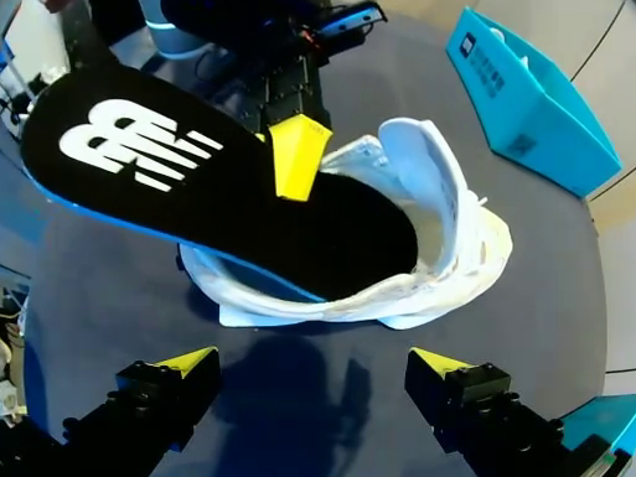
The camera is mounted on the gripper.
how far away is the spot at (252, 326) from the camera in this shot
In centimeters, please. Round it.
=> Approx. 21 cm.
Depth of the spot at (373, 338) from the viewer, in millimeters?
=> Approx. 216 mm.
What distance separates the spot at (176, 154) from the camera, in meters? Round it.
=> Approx. 0.08 m.
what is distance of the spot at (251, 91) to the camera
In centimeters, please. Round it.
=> Approx. 14 cm.
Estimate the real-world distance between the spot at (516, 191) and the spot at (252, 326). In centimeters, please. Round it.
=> Approx. 39 cm.
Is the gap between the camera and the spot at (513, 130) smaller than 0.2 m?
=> No.
